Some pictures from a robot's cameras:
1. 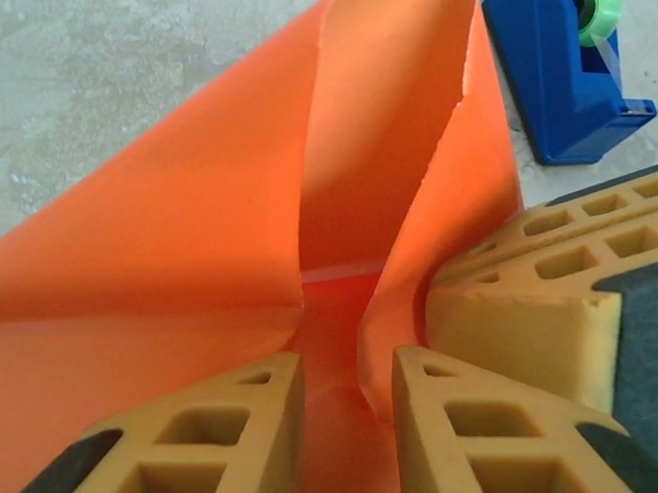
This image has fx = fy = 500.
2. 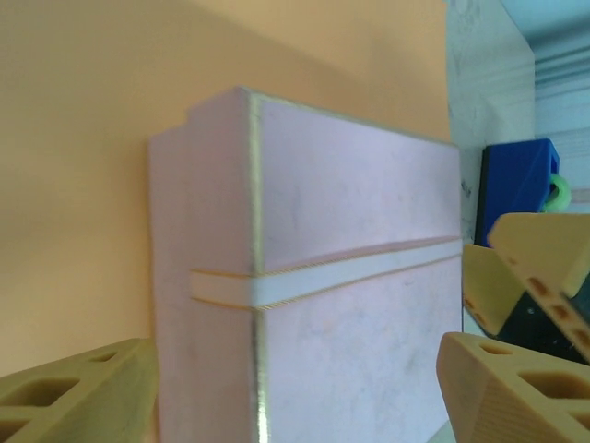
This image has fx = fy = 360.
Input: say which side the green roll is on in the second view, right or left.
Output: right
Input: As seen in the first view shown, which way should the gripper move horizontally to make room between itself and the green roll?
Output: left
